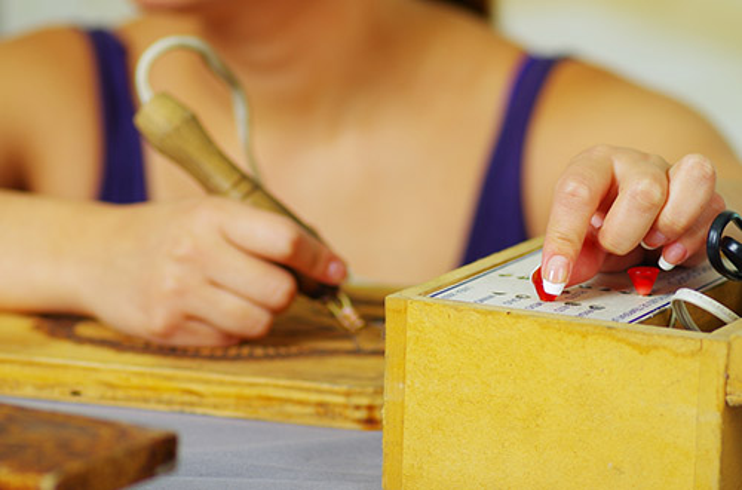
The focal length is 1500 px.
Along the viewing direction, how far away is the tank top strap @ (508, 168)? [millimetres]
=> 1099 millimeters
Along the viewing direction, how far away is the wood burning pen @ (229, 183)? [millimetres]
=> 782 millimeters
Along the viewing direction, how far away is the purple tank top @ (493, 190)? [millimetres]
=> 1097 millimeters
